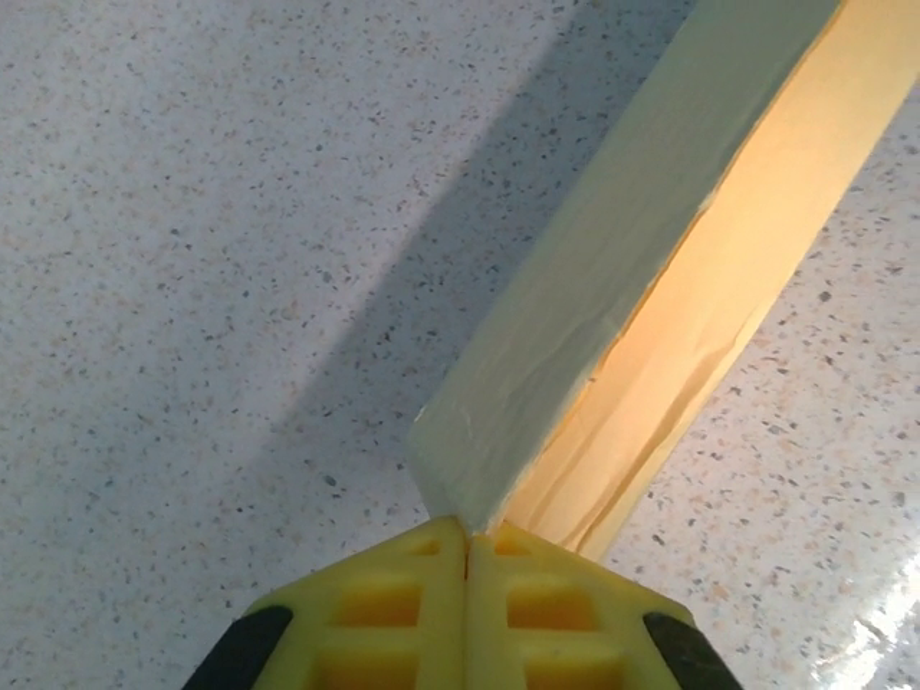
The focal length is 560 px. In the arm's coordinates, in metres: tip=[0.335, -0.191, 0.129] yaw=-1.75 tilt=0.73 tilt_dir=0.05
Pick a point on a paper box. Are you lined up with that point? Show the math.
Paper box: pixel (633, 288)
Spot straight below the gripper: (534, 510)
Gap right in the picture ≈ 0.029 m
Gap up in the picture ≈ 0.042 m
Picture right, in the arm's axes = (cos(yaw), sin(yaw)) = (cos(-1.75), sin(-1.75)) = (-0.178, -0.984)
Picture up, in the arm's axes = (-sin(yaw), cos(yaw)) = (0.984, -0.178)
Move = gap right · picture right + gap up · picture up = 0.029 · (-0.178, -0.984) + 0.042 · (0.984, -0.178) = (0.036, -0.036) m
New position = tip + move = (0.335, -0.191) + (0.036, -0.036) = (0.371, -0.227) m
Distance to move = √(0.036² + (-0.036)²) = 0.051 m
Lined up (within 0.02 m)? 0.051 ≥ 0.02, so no
